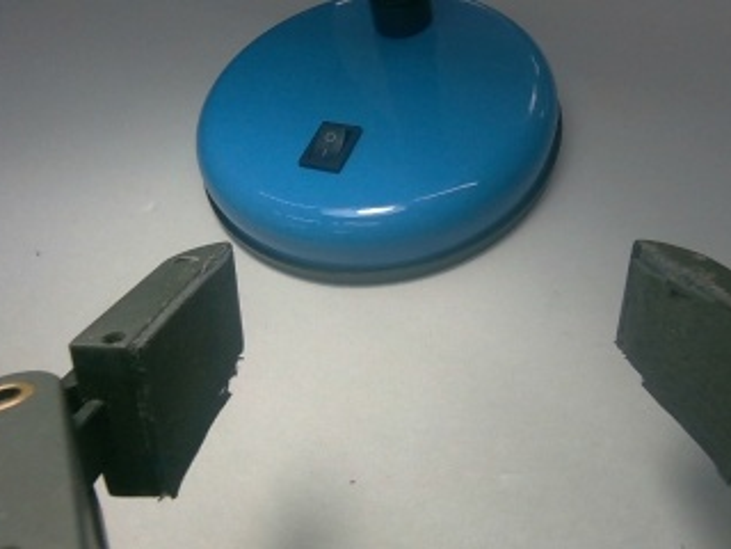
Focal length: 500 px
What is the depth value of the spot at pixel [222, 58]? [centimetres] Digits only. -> 25.0
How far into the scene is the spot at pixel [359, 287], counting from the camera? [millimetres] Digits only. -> 168
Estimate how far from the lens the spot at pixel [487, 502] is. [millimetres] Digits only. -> 127
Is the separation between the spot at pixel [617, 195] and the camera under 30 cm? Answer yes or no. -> Yes
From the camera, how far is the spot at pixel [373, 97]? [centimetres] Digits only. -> 17.9
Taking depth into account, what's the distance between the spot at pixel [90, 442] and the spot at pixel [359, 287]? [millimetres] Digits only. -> 109
